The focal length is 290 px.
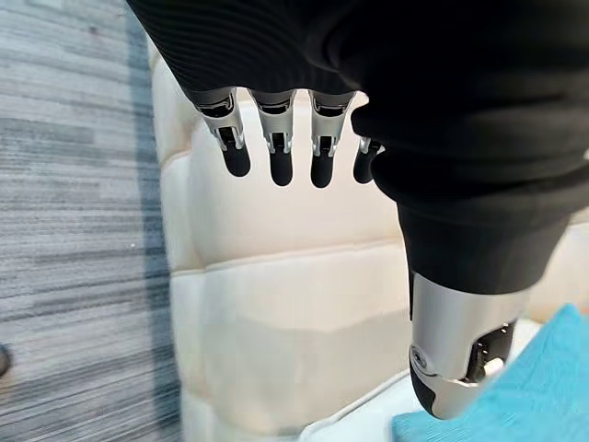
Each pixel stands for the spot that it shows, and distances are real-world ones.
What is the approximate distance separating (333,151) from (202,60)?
0.334 feet

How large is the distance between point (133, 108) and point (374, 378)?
63.5 cm

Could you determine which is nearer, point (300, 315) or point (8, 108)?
point (300, 315)

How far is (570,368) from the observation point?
1.013ft

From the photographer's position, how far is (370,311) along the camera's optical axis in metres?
0.34

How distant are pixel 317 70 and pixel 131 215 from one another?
21.93 inches

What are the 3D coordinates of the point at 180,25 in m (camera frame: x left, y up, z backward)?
(0.027, 0.047, -0.063)

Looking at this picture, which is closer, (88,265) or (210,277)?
(210,277)

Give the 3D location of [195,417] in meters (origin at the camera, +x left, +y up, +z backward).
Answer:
(0.154, -0.266, -0.420)

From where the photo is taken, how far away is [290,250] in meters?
0.30

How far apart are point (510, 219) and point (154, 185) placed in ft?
2.03

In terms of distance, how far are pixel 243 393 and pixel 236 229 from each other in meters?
0.17

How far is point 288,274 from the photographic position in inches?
11.70

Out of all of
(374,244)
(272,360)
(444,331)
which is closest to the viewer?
(444,331)

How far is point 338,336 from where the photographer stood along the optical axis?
30.8 centimetres

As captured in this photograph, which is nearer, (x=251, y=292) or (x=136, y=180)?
(x=251, y=292)

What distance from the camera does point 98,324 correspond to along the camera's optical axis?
481 millimetres

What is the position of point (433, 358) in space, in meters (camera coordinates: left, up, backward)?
(-0.034, -0.031, -0.073)

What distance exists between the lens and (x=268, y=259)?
29.9cm

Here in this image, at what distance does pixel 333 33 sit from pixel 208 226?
31.0 cm

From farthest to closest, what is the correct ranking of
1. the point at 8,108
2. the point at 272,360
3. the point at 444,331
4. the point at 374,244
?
the point at 8,108 > the point at 374,244 > the point at 272,360 > the point at 444,331

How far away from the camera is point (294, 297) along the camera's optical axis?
0.967ft

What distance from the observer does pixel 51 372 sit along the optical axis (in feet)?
1.44
